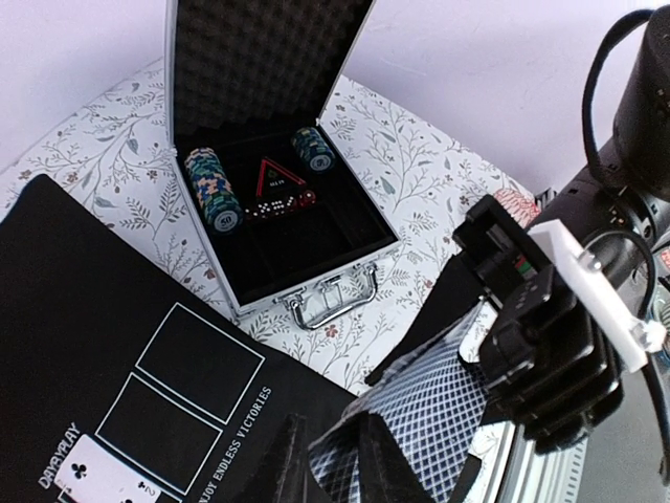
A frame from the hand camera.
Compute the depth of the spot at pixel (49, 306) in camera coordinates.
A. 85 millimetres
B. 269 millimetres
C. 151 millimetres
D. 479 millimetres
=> B
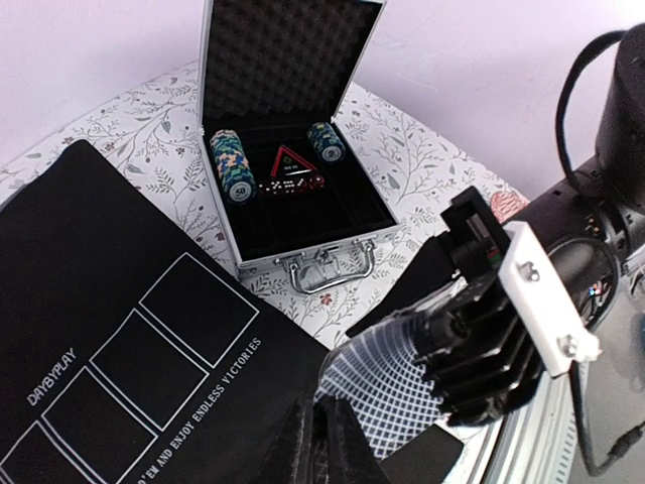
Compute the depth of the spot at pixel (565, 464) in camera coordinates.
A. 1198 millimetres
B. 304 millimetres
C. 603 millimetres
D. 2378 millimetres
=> B
